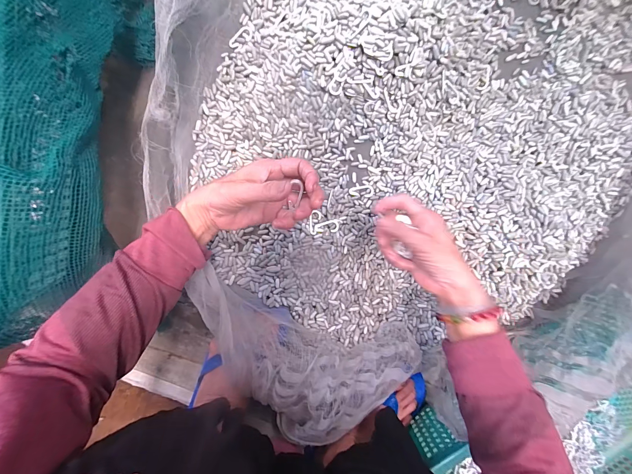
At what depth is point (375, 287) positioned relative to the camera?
45.1 centimetres

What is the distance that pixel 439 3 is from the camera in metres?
0.371

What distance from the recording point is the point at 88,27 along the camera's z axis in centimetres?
30.7

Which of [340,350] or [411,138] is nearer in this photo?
[411,138]

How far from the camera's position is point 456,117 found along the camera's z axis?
421 millimetres

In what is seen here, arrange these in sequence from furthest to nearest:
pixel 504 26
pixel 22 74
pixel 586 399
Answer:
pixel 504 26
pixel 586 399
pixel 22 74

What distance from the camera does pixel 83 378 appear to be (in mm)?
244

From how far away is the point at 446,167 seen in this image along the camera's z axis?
41.9 centimetres

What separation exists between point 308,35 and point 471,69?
0.798ft

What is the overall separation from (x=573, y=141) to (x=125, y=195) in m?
0.684

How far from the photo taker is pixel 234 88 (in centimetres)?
40.9

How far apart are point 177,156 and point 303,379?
35.8cm

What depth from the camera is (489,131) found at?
419mm

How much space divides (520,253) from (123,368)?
50.9 centimetres

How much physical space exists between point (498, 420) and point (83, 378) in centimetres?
38.2

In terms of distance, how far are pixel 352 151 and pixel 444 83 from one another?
15.1cm

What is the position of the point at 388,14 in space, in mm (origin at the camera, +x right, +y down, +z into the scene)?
(89, -272, 348)

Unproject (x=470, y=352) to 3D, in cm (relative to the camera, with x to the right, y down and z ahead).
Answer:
(16.2, 12.1, 30.0)

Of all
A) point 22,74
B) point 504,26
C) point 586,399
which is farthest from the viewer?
point 504,26

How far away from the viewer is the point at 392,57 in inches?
14.45

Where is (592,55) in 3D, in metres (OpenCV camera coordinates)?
(0.422, -0.277, 0.436)
